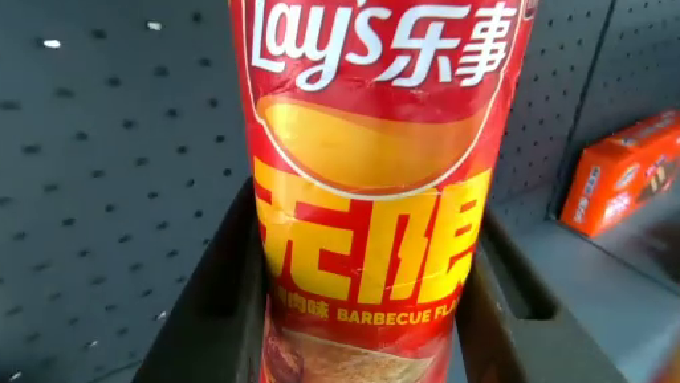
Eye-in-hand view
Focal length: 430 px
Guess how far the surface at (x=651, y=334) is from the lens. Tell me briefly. 39.1 centimeters or so.
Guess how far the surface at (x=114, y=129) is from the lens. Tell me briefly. 24.0 centimeters or so.
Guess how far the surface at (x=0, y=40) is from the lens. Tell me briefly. 19.7 centimeters or so.
